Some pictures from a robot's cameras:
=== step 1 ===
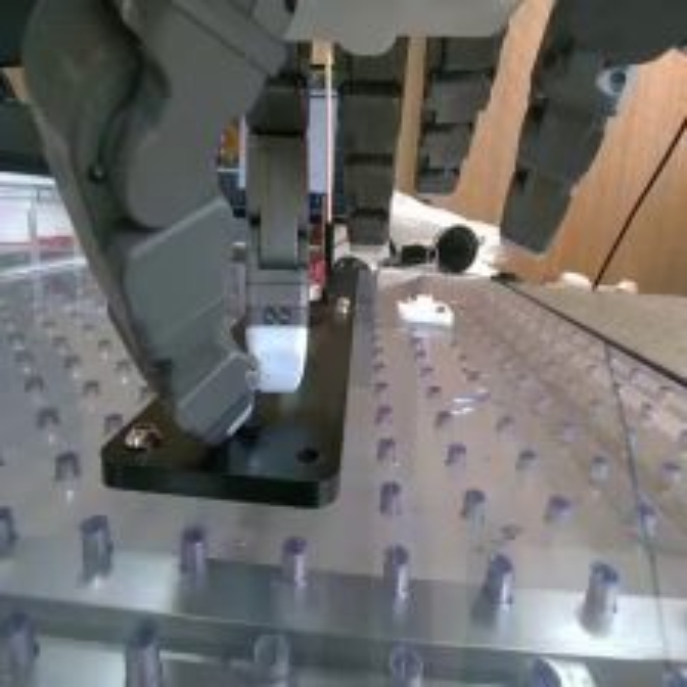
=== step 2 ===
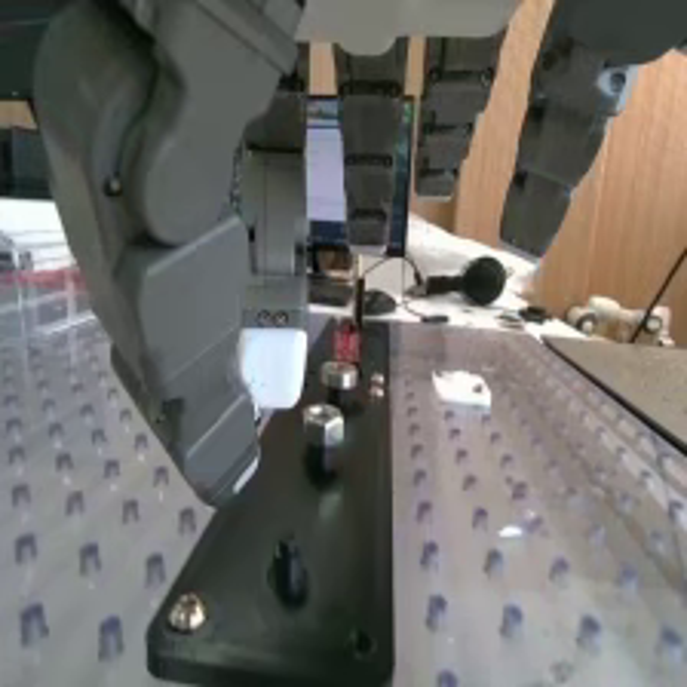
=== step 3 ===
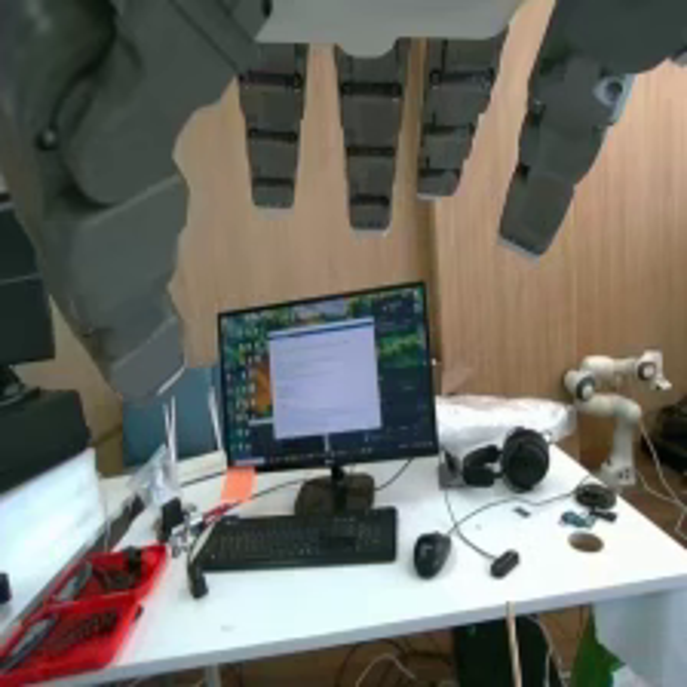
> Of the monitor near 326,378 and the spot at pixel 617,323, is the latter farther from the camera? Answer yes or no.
Yes.
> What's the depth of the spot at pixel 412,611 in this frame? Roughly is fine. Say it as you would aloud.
Seven hundred twenty-one millimetres.
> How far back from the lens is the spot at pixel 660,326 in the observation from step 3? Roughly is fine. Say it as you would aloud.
Two thousand seven hundred ninety-five millimetres.
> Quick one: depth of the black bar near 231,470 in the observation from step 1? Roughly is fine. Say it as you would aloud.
One hundred sixteen millimetres.
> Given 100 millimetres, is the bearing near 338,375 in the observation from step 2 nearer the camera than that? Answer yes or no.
No.
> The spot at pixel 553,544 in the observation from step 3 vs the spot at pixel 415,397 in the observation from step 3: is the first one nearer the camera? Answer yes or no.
Yes.
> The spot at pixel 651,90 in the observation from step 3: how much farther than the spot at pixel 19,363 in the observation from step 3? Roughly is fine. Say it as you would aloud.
One thousand five hundred sixty-one millimetres.
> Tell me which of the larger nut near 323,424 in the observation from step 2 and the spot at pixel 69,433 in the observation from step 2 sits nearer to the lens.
The larger nut near 323,424 in the observation from step 2.
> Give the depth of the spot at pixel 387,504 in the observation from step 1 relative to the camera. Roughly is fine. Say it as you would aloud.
One hundred eighteen millimetres.
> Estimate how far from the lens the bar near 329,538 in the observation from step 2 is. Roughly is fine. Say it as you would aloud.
One hundred fifty-five millimetres.
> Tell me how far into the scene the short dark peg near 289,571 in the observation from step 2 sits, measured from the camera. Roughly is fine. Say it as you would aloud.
One hundred thirty-one millimetres.
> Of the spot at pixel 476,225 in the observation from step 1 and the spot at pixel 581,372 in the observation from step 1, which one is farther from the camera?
The spot at pixel 476,225 in the observation from step 1.
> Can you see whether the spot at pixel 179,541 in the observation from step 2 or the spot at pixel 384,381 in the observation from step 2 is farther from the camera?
The spot at pixel 384,381 in the observation from step 2.
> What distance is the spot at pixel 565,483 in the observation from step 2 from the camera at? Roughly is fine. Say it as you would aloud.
Two hundred sixteen millimetres.
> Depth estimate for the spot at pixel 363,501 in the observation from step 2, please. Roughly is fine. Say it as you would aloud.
One hundred seventy-six millimetres.
